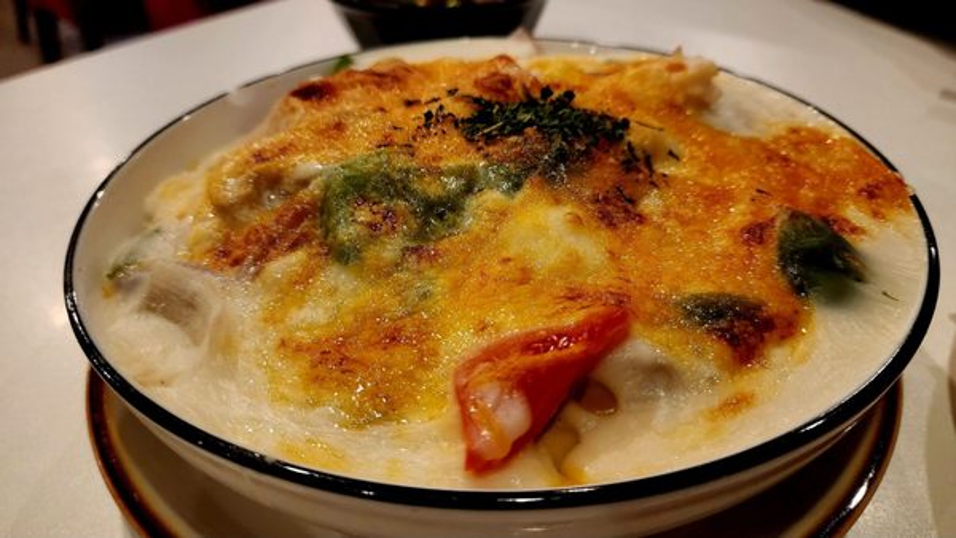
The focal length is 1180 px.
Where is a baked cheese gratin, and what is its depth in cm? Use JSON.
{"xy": [512, 269], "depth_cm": 24.0}
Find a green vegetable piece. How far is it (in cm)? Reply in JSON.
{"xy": [402, 199], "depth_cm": 26.2}
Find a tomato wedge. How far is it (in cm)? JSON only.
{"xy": [528, 382], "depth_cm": 21.5}
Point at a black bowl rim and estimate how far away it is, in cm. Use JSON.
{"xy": [510, 497], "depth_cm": 19.4}
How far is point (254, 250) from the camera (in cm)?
26.0
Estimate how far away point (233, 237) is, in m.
0.267
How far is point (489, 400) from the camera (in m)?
0.213
